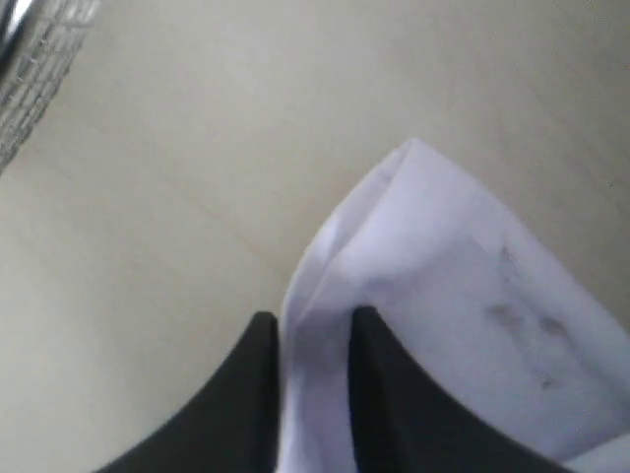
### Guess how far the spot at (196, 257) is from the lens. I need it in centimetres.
13.8 cm.

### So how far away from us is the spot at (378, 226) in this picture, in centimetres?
12.4 cm.

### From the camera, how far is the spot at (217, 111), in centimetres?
13.5 cm.

